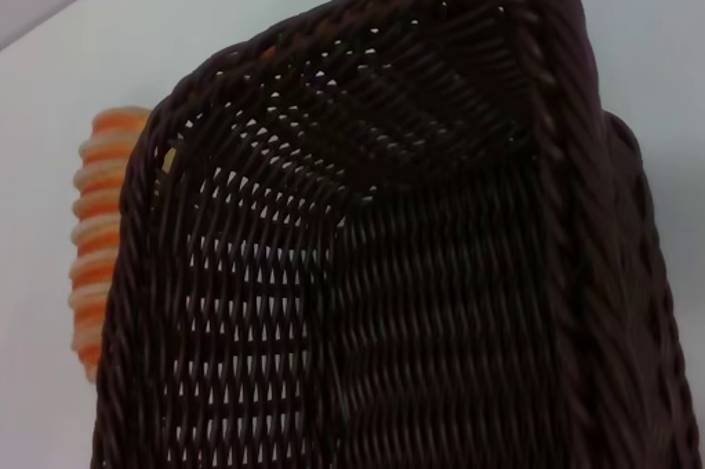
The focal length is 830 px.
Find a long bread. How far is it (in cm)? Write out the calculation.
Position in the image: (105, 222)
Edge pixels: (71, 342), (120, 108)
Size in pixels = sqrt((120 - 71)^2 + (342 - 108)^2) = 239 px
True size: about 12.3 cm
Distance from the camera = focal length * true size / size in pixels = 830 * 12.3 / 239 = 42.7 cm
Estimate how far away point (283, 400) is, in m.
0.319
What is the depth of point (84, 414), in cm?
44.8
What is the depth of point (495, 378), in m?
0.286
